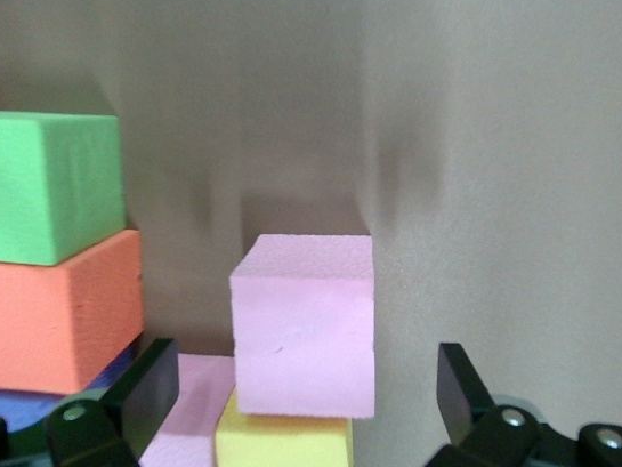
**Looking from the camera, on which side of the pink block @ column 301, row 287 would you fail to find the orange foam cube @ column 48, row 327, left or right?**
right

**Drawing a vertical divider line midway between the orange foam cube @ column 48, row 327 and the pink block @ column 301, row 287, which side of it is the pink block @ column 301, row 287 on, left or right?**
right

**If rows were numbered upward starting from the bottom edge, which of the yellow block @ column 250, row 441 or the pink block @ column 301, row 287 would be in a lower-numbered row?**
the yellow block

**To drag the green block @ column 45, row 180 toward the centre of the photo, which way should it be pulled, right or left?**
right

